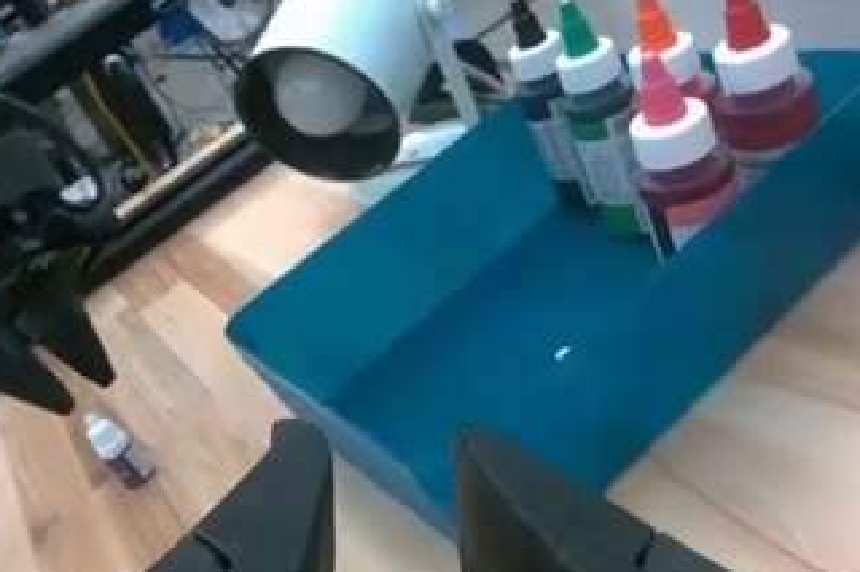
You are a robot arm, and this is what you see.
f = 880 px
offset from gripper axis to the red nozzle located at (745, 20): Right 15.0 cm, up 4.3 cm
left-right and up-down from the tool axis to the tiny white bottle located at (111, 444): Left 11.7 cm, down 17.7 cm
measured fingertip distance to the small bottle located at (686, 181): 24.8 cm
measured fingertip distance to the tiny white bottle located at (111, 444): 38.1 cm
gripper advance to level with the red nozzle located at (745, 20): 24.2 cm
